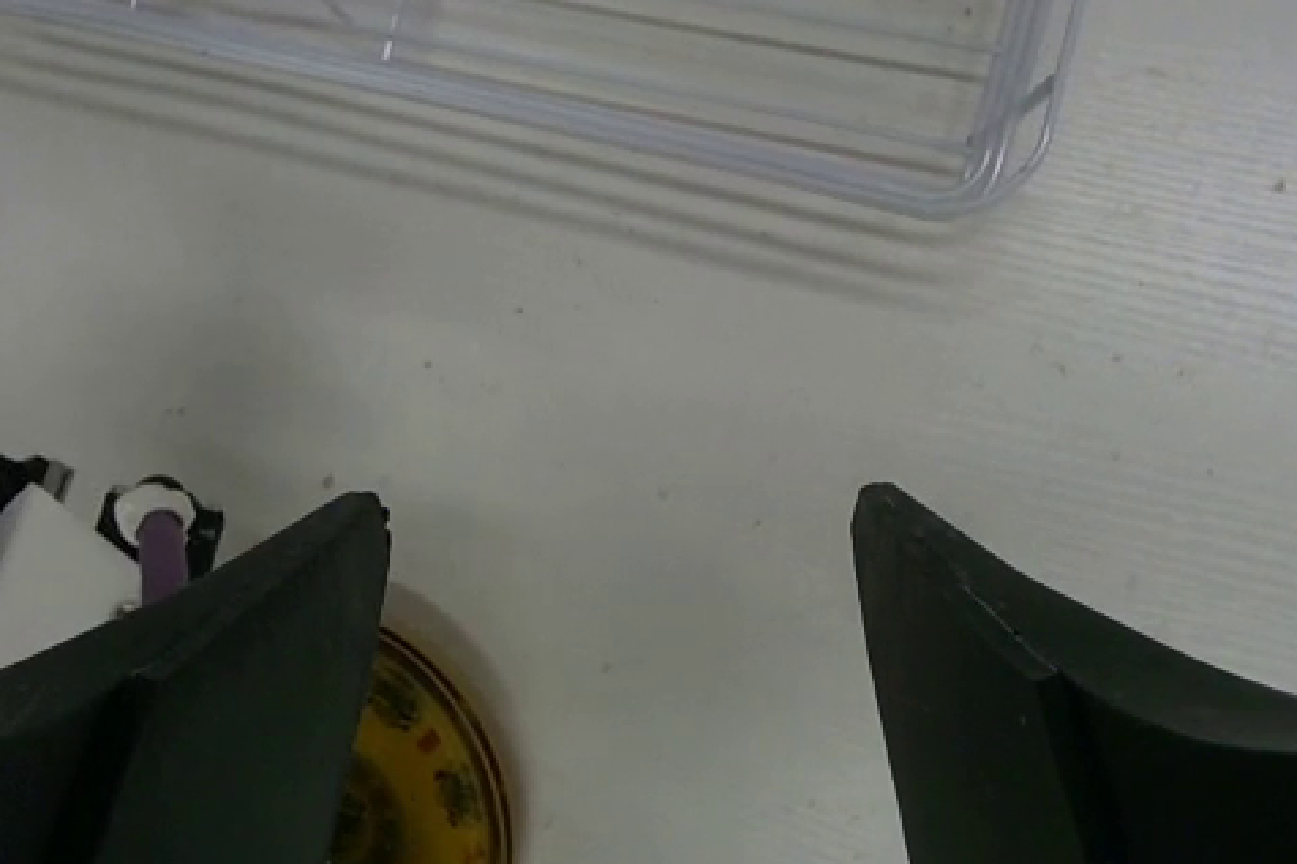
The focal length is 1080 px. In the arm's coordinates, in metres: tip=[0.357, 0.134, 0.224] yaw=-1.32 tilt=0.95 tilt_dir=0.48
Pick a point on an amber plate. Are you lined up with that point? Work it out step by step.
Amber plate: at (423, 827)
Spot straight below the gripper: (834, 456)
Offset right in the picture ≈ -0.144 m
Offset up in the picture ≈ -0.129 m
Picture right, in the arm's axes = (cos(yaw), sin(yaw)) = (cos(-1.32), sin(-1.32)) = (0.248, -0.969)
Picture up, in the arm's axes = (-sin(yaw), cos(yaw)) = (0.969, 0.248)
Move = offset right × picture right + offset up × picture up = -0.144 × (0.248, -0.969) + (-0.129) × (0.969, 0.248) = (-0.161, 0.108) m
Goal = tip + move = (0.357, 0.134) + (-0.161, 0.108) = (0.196, 0.242) m
Length of the move = √((-0.161)² + 0.108²) = 0.194 m
Lined up (within 0.02 m)? 0.194 ≥ 0.02, so no
